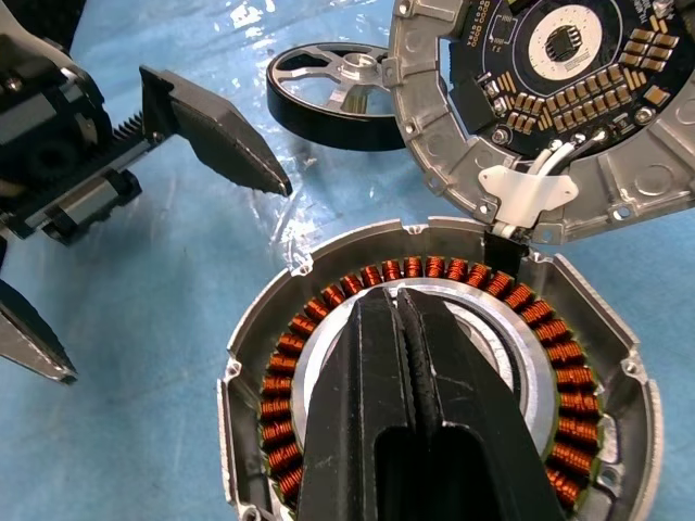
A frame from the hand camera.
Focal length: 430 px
Between the white connector at (528, 190) and pixel (614, 248), the one more in the foreground is the white connector at (528, 190).
Relative to the camera, pixel (617, 396) sits at a depth of 0.10m.
In this image, the depth of pixel (70, 91) is roughly 0.13m.
From the viewpoint, pixel (349, 54) is farther than pixel (51, 233) by approximately 0.05m.
The distance between the camera and pixel (288, 428) comes out to 0.10m.
The camera is separated from pixel (84, 364) by 0.17m.
The distance of pixel (288, 428) from the white connector at (528, 190) is about 0.08m.
